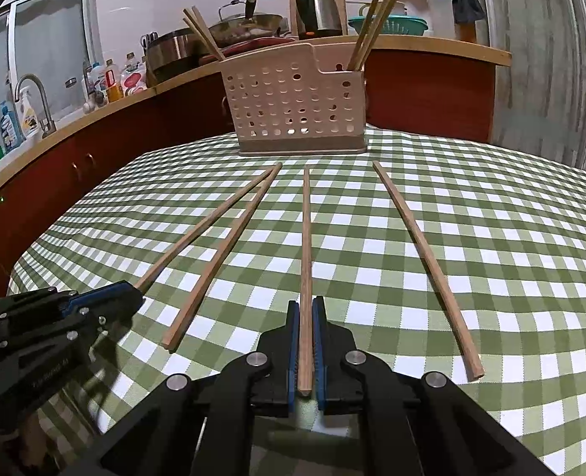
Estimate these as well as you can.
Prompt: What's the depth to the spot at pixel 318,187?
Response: The spot at pixel 318,187 has a depth from the camera of 248 millimeters.

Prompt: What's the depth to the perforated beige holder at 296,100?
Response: The perforated beige holder at 296,100 has a depth from the camera of 283 millimeters.

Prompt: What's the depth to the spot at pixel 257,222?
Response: The spot at pixel 257,222 has a depth from the camera of 216 millimeters.

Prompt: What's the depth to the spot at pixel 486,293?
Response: The spot at pixel 486,293 has a depth from the camera of 120 millimeters.

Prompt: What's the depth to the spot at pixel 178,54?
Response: The spot at pixel 178,54 has a depth from the camera of 788 millimeters.

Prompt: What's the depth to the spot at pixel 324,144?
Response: The spot at pixel 324,144 has a depth from the camera of 313 millimeters.

